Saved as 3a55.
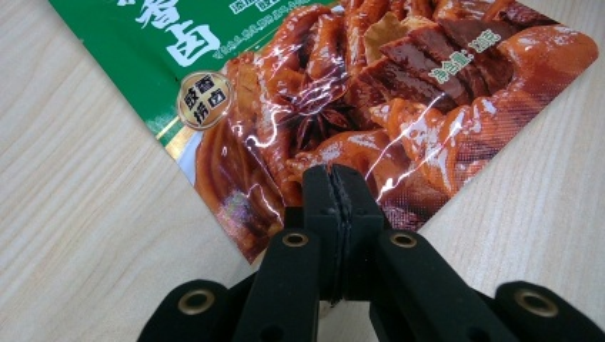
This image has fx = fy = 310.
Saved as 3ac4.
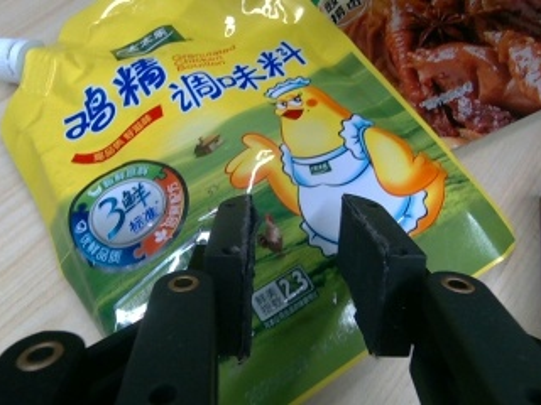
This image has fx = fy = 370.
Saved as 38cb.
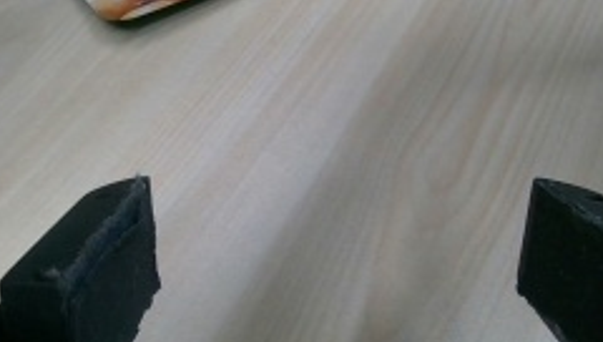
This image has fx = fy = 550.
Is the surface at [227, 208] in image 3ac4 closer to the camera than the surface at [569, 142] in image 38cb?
Yep.
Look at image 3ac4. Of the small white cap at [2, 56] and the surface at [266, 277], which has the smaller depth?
surface at [266, 277]
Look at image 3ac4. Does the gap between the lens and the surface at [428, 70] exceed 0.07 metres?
Yep.
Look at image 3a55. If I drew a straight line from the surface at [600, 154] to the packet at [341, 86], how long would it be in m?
0.101
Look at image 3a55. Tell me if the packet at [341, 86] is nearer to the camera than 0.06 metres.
Nope.
